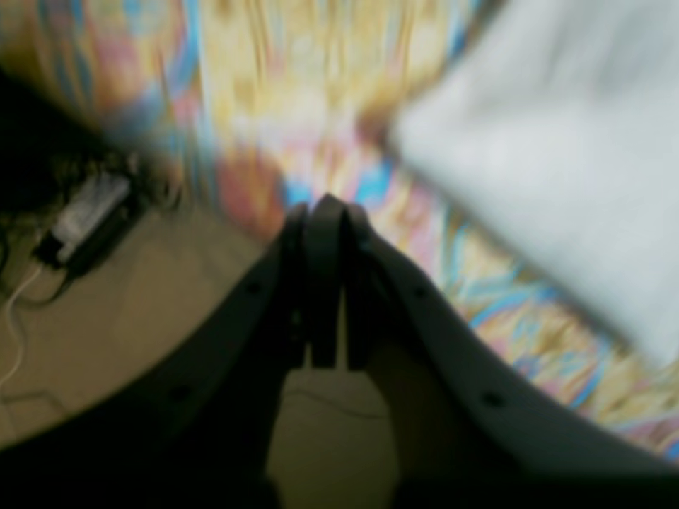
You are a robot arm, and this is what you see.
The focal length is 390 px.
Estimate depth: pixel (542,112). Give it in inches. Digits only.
6.4
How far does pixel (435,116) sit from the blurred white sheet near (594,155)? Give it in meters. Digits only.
0.075
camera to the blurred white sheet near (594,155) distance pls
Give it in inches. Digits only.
6.7
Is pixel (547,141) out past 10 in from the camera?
No.
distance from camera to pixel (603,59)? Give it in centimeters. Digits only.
15.9
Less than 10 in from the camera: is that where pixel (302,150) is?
Yes.
